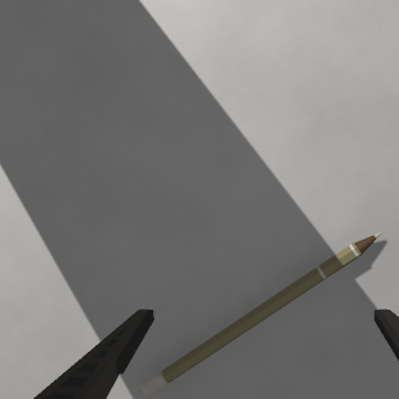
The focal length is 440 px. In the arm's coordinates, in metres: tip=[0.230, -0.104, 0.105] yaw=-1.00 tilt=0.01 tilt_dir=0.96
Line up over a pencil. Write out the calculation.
Pencil: pixel (257, 315)
Spot straight below the gripper: (262, 275)
Gap right in the image ≈ -0.003 m
Gap up in the image ≈ -0.017 m
Image right, in the arm's axes = (cos(yaw), sin(yaw)) = (cos(-1.00), sin(-1.00)) = (0.540, -0.841)
Image up, in the arm's axes = (-sin(yaw), cos(yaw)) = (0.841, 0.540)
Move = gap right * image right + gap up * image up = -0.003 * (0.540, -0.841) + (-0.017) * (0.841, 0.540) = (-0.016, -0.007) m
Goal = tip + move = (0.230, -0.104) + (-0.016, -0.007) = (0.214, -0.111) m
Distance to move = sqrt((-0.016)^2 + (-0.007)^2) = 0.017 m
Lined up already (within 0.02 m)? 0.017 < 0.02, so yes
